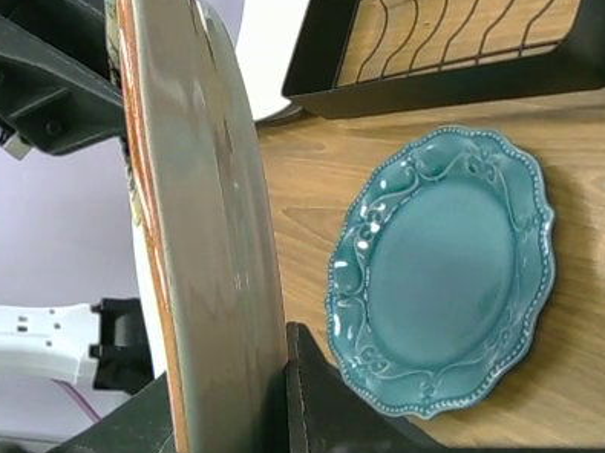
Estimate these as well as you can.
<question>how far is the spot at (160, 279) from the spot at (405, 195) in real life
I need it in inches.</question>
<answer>~16.1 inches</answer>
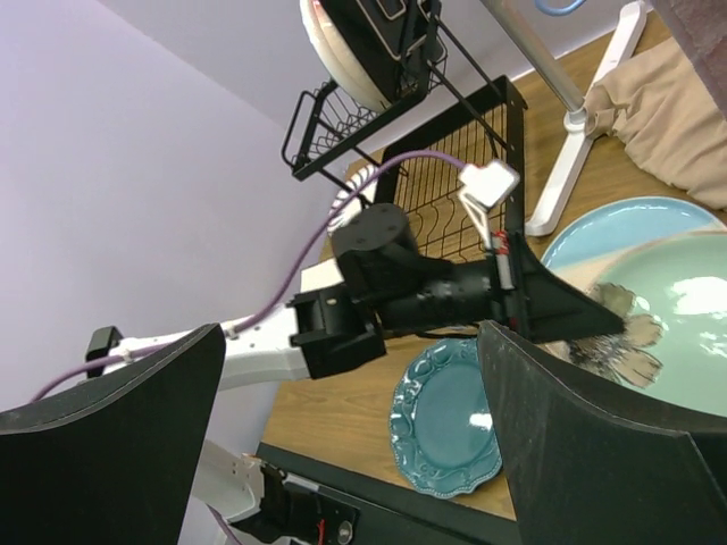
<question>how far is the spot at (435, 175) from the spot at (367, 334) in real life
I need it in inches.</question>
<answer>~20.2 inches</answer>
